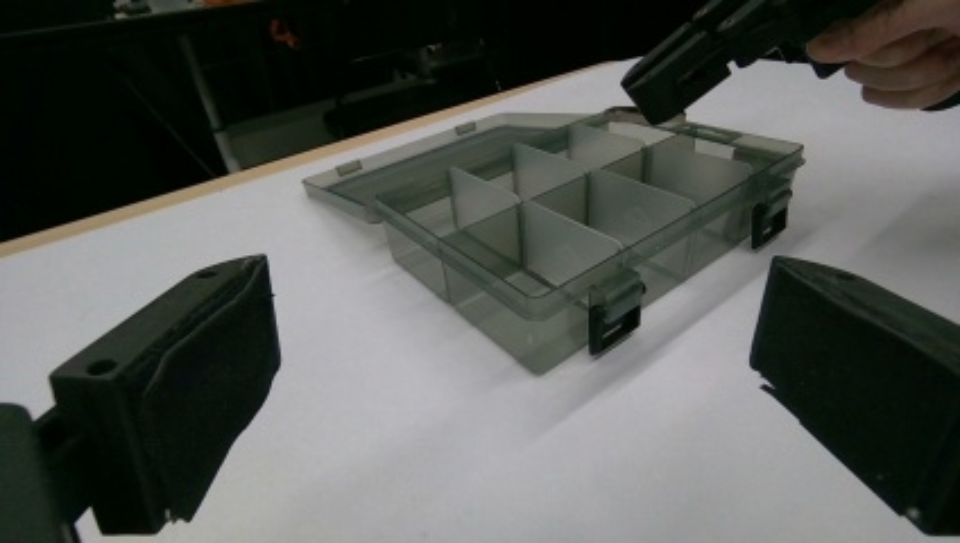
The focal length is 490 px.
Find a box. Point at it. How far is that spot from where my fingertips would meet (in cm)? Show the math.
Where the fingertips would meet: pixel (524, 280), depth ≈ 11.2 cm
Box: pixel (558, 220), depth ≈ 22.1 cm
Ahead = object depth - fingertip depth = 22.1 - 11.2 = 10.9 cm
Right of the fingertips ≈ 2.5 cm
Down from the fingertips ≈ -2.5 cm
Total distance = sqrt(ahead^2 + right^2 + down^2) = sqrt(10.9^2 + 2.5^2 + (-2.5)^2) = 11.5 cm
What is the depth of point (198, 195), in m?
0.415
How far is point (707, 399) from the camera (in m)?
0.183
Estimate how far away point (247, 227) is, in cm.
34.4
